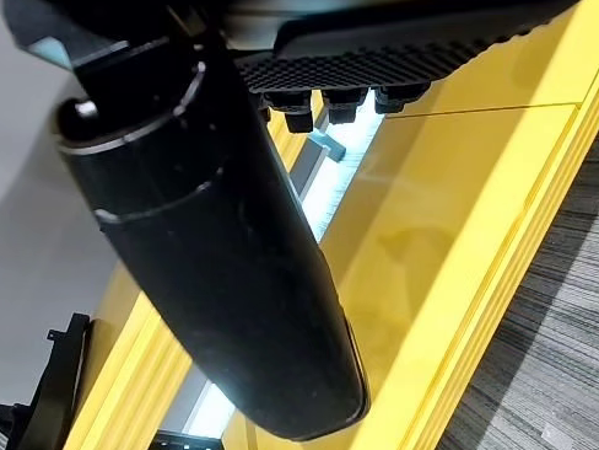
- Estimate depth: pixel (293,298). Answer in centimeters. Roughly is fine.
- Somewhere near 6 centimeters.
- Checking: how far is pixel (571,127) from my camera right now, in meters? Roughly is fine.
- It's 0.44 meters away.
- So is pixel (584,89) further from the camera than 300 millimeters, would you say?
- Yes.
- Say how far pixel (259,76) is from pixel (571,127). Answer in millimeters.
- About 507 millimeters apart.
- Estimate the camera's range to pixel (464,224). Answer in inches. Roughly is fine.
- It's 20 inches away.
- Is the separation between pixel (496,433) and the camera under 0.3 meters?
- No.
